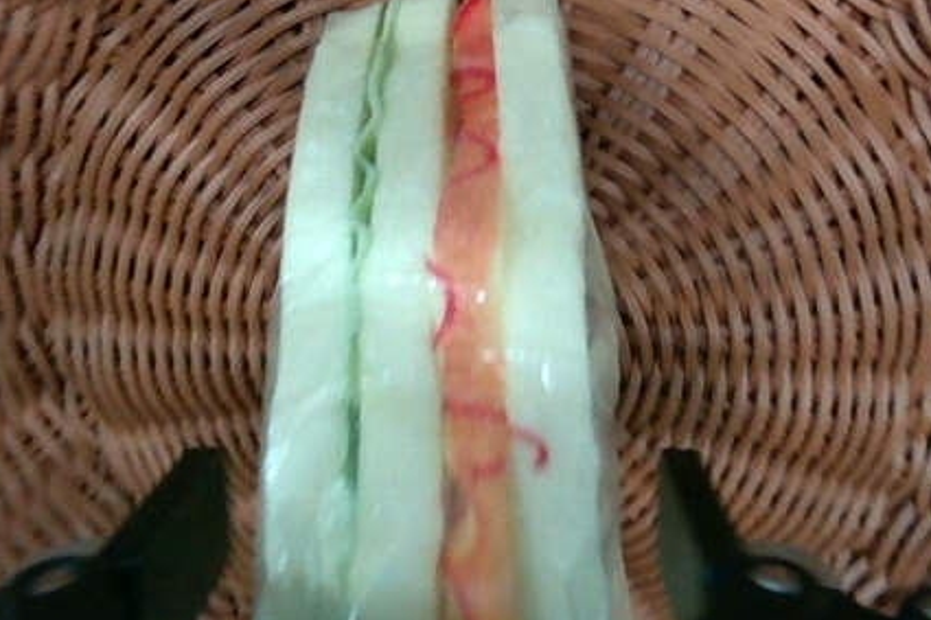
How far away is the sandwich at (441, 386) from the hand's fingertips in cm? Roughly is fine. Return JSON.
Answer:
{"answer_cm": 5}
